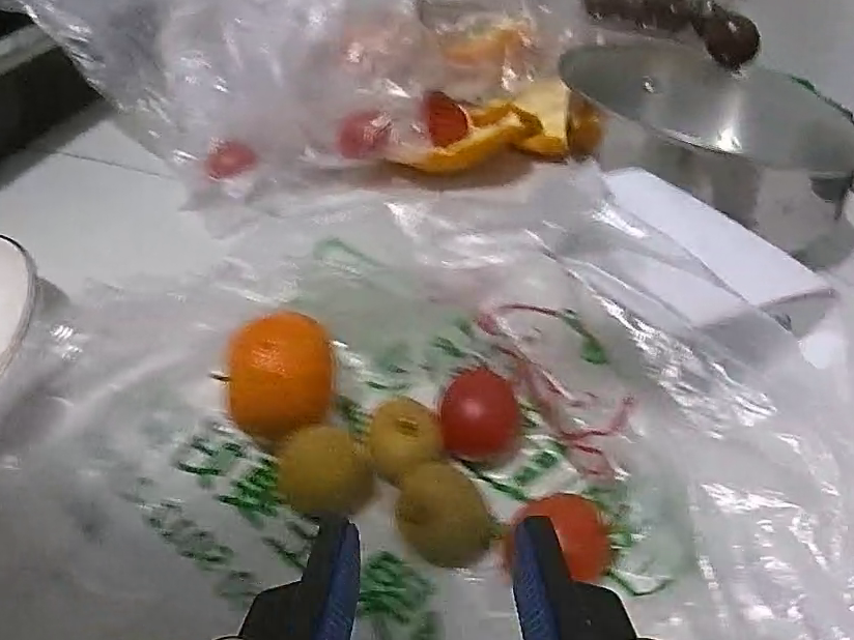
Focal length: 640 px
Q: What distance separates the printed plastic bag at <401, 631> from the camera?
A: 15.7 cm.
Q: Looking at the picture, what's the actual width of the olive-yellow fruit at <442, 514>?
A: 2.4 cm.
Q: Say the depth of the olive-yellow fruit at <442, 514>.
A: 16.1 cm.
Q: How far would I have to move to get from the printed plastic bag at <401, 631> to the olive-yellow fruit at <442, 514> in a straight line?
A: 3.3 cm.
